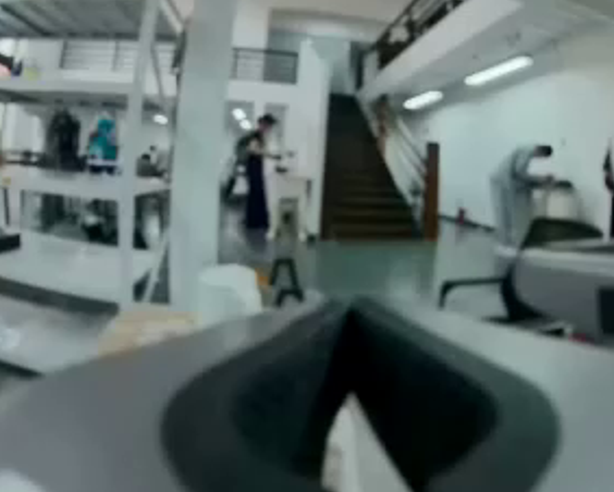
I'd like the distance from the camera to the kettle located at (x=229, y=290). Give it in meters. Digits only. Answer: 0.69
what is distance of the spot at (x=419, y=48) to the camera
Give it in meters. Digits only. Answer: 3.71
Say the depth of the spot at (x=127, y=249). Give it in meters. Digits only. Answer: 1.27
What is the depth value of the spot at (x=318, y=151), in meters? Digits only. Answer: 3.43
